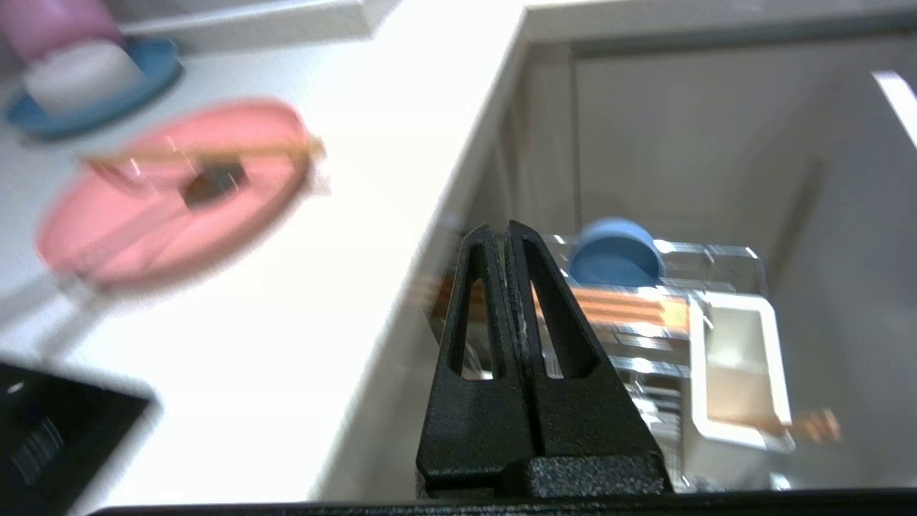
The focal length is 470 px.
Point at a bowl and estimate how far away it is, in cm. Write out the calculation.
Position in the image: (616, 254)
Endpoints: (572, 250), (661, 255)
Apparent size = √((661 - 572)² + (255 - 250)²) = 89 px
True size ≈ 10.1 cm
Depth = focal length × true size / apparent size = 470 × 10.1 / 89 = 53.3 cm
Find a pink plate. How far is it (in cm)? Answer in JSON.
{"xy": [173, 190], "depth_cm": 34.8}
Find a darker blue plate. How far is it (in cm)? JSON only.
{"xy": [95, 111], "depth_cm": 52.4}
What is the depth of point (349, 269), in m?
0.26
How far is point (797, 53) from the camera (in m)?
0.46
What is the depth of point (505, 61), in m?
0.41
